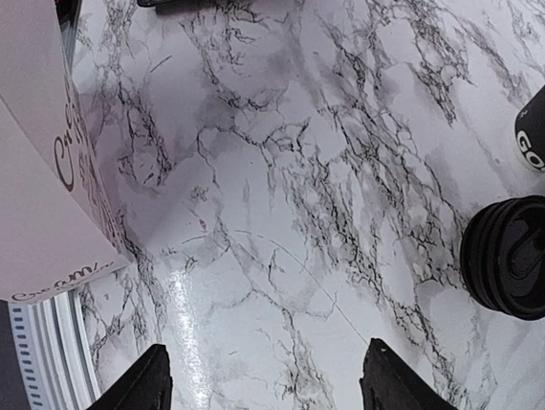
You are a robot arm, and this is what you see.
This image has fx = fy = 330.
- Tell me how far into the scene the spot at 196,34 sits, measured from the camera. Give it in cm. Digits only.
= 31.1
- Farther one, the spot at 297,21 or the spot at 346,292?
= spot at 297,21
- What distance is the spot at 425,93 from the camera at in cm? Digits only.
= 27.3
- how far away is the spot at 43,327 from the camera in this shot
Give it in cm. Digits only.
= 28.4
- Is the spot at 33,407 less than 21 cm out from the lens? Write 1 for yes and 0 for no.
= 0
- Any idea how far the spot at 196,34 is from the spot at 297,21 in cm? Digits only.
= 10.7
